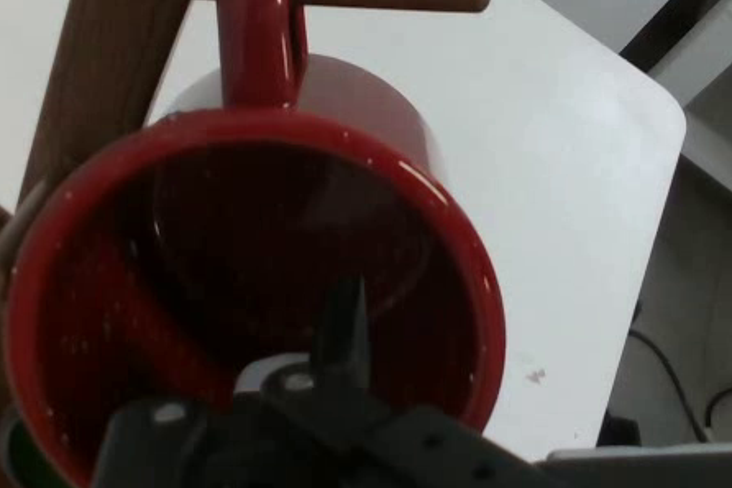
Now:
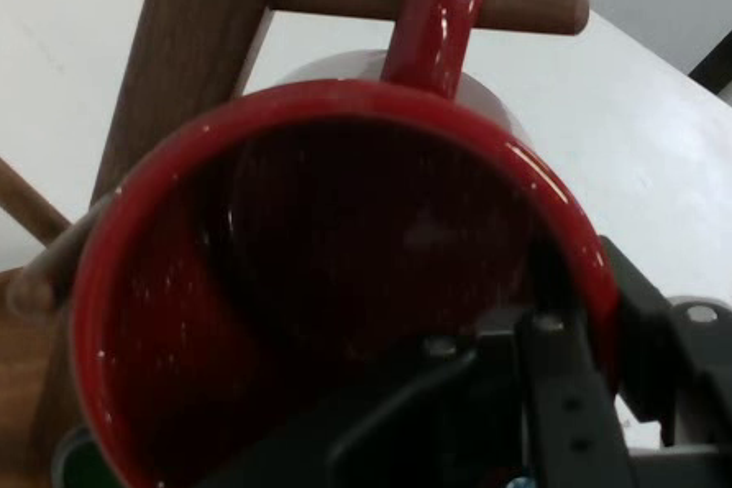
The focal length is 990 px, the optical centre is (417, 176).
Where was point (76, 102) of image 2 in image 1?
[8, 68]
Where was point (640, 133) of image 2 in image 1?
[564, 103]
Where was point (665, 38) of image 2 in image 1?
[597, 16]
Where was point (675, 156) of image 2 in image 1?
[596, 125]
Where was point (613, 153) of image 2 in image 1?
[537, 122]
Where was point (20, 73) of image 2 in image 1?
out of view
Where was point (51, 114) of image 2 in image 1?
out of view
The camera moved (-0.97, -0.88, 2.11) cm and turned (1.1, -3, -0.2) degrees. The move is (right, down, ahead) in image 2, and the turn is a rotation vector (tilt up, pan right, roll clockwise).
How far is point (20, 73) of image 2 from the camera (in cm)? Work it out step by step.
Same point in image 1: out of view, so can't triangulate
Estimated depth ≈ 46.2 cm
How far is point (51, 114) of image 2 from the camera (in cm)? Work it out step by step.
Same point in image 1: out of view, so can't triangulate
Estimated depth ≈ 45.7 cm
